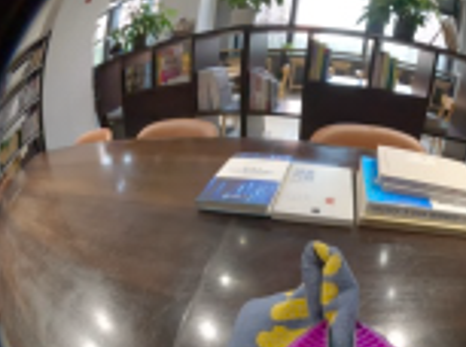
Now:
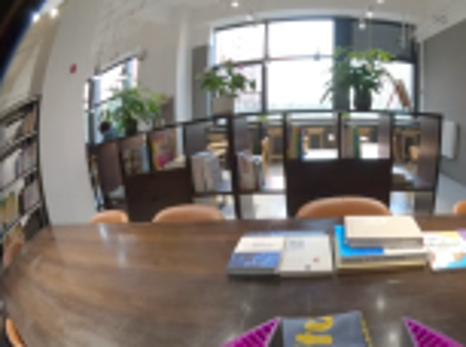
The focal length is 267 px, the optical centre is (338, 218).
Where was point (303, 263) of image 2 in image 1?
[309, 203]
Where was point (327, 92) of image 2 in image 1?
[363, 19]
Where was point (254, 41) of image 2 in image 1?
out of view
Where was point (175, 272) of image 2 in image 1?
[135, 200]
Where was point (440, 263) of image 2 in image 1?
out of view
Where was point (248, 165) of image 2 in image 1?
[261, 83]
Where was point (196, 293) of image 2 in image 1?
[150, 234]
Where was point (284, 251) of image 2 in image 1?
[285, 182]
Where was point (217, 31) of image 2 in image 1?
out of view
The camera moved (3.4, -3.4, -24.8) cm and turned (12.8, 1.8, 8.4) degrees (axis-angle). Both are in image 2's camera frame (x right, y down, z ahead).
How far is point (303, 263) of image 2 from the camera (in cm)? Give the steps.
Match in image 1: (309, 203)
Lens distortion: small
With the camera's turn undone = (309, 203) rotated by (-12.8, -1.8, -8.4) degrees = (303, 268)
Parallax in y = 268 - 263 = 5 px, too small to triangulate
Estimated depth ≈ 73.6 cm
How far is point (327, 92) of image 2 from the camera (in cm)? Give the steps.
Match in image 1: (363, 19)
Lens distortion: too large to triangulate
Estimated depth ≈ 179.8 cm
